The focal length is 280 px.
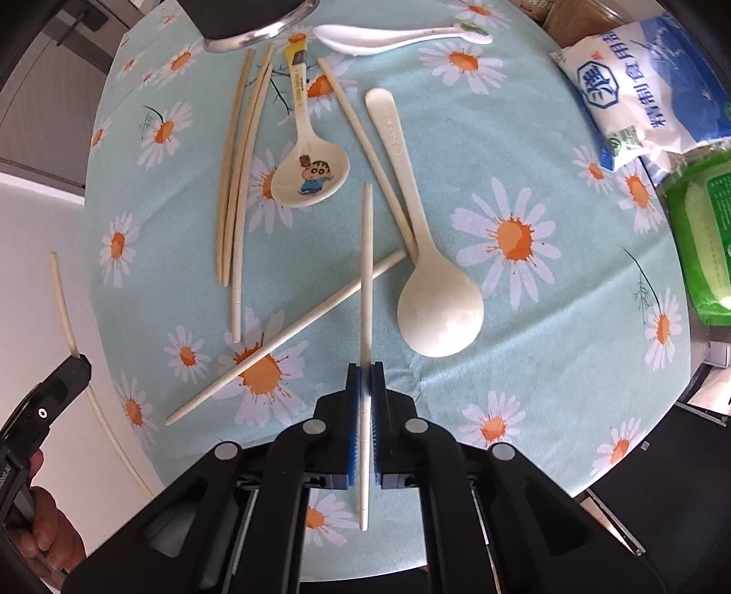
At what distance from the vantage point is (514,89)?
133 mm

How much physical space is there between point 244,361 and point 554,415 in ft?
0.61

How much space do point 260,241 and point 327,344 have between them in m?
0.07

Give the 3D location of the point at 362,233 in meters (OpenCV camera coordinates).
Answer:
(-0.001, -0.029, 0.128)

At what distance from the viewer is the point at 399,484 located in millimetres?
68

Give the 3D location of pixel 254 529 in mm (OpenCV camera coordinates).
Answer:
(-22, 46, 38)

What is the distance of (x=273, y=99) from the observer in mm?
147

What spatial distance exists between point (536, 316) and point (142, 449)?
0.30 m

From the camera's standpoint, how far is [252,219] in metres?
0.15

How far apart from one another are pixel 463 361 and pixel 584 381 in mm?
87

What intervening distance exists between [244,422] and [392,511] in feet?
0.35

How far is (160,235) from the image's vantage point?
0.15 meters

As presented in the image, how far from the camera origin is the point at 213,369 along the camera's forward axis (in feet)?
0.48

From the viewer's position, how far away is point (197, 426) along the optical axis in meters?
0.15

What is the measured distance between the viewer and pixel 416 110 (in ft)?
0.46

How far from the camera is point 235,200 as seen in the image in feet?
0.48

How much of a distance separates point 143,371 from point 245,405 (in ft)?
0.31

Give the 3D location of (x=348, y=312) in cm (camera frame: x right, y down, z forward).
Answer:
(-0.8, 0.8, 14.1)
